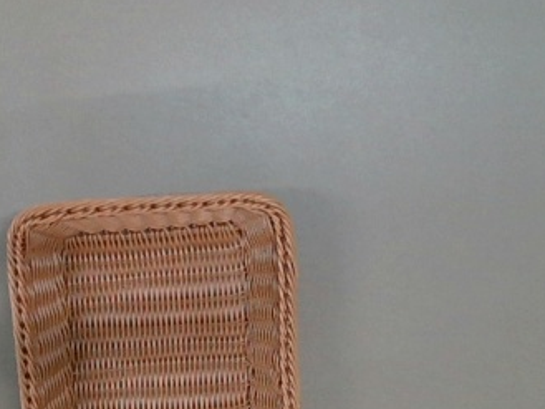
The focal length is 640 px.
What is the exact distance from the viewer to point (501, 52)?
62.1 cm

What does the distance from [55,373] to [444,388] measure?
0.376 metres

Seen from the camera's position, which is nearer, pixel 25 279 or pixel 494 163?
pixel 25 279

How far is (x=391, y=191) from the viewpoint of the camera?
24.41 inches

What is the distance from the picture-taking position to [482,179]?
24.77 inches

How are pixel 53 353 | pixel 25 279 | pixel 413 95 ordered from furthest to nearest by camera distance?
1. pixel 413 95
2. pixel 53 353
3. pixel 25 279

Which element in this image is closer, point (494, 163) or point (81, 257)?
point (81, 257)

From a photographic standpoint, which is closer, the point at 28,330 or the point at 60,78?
the point at 28,330

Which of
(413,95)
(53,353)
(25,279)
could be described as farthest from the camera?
(413,95)

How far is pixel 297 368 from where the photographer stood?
561 mm

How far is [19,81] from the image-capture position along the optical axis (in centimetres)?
57.0

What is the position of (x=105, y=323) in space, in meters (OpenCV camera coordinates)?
(-0.160, 0.114, 0.595)

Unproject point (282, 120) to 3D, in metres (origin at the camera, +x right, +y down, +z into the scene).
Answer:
(0.008, -0.078, 0.602)

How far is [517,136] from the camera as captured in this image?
2.065 feet

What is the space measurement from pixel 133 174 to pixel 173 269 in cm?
9.6

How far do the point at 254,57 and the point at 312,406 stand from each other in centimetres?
33.9

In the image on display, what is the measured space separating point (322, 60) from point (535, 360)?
0.358 meters

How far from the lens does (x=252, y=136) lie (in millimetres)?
600

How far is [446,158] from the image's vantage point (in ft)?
2.045

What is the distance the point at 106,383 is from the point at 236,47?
34.1 cm

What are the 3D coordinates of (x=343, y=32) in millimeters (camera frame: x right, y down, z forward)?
(63, -157, 602)

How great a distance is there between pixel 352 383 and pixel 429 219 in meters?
0.175

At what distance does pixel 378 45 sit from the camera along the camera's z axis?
1.992 ft
